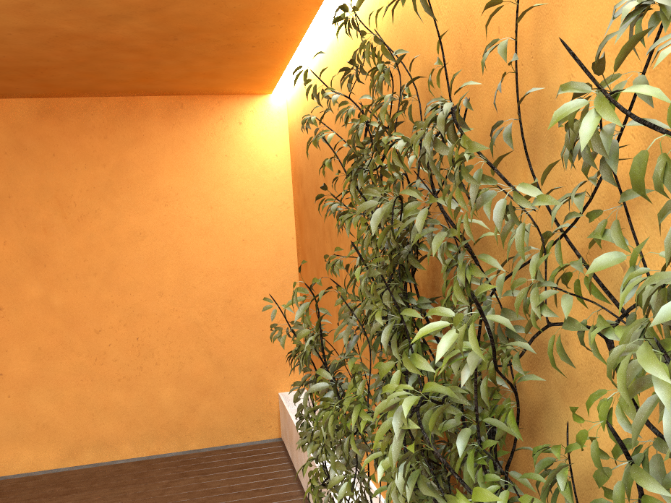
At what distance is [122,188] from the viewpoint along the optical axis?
5304 millimetres

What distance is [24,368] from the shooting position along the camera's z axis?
17.0 ft

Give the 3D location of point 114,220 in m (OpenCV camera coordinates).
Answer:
(-1.81, -0.25, 5.30)

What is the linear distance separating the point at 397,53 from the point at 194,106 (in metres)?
3.97

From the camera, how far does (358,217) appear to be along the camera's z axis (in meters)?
2.27

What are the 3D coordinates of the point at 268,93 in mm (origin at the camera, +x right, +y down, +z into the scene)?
(-573, -1353, 5519)

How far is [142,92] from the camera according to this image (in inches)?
204

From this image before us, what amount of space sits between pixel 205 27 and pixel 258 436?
3487mm

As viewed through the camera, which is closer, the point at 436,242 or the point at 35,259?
the point at 436,242

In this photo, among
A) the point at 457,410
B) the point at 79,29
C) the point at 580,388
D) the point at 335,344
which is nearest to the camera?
the point at 457,410

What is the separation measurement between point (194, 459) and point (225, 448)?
1.06 feet

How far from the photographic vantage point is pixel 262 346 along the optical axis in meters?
5.59

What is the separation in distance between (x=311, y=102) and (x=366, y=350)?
1.90 metres

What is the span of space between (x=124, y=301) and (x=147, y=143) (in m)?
1.33

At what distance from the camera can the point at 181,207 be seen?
17.7 ft

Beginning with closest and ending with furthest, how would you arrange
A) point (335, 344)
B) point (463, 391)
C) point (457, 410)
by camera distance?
point (463, 391)
point (457, 410)
point (335, 344)

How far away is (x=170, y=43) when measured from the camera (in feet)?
12.7

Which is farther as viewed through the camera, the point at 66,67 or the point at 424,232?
the point at 66,67

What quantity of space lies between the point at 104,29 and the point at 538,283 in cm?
313

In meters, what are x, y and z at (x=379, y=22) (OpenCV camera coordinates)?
(0.19, -1.01, 2.83)

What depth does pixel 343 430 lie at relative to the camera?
5.82 ft

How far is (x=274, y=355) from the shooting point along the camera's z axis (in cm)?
561

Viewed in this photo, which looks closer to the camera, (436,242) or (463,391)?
(463,391)
